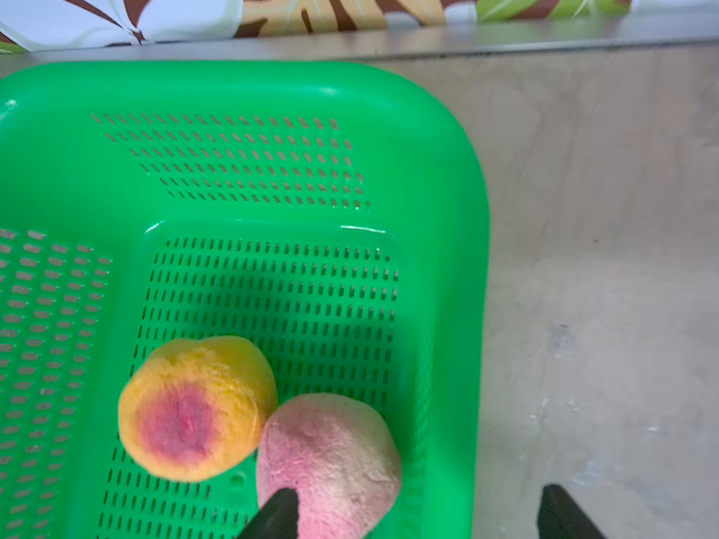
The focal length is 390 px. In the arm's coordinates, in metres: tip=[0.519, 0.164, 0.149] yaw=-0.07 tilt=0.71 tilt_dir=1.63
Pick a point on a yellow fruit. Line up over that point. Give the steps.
Yellow fruit: pixel (197, 400)
Where the gripper would land: (432, 472)
Error right in the image ≈ -0.117 m
Error up in the image ≈ 0.020 m
Image right, in the arm's axes = (cos(yaw), sin(yaw)) = (cos(-0.07), sin(-0.07)) = (0.998, -0.070)
Image up, in the arm's axes = (-sin(yaw), cos(yaw)) = (0.070, 0.998)
Move = error right × image right + error up × image up = -0.117 × (0.998, -0.070) + 0.020 × (0.070, 0.998) = (-0.115, 0.028) m
Target = tip + move = (0.519, 0.164) + (-0.115, 0.028) = (0.404, 0.192) m
Length of the move = √((-0.115)² + 0.028²) = 0.118 m
Lined up to begin with (within 0.02 m)? 0.118 ≥ 0.02, so no
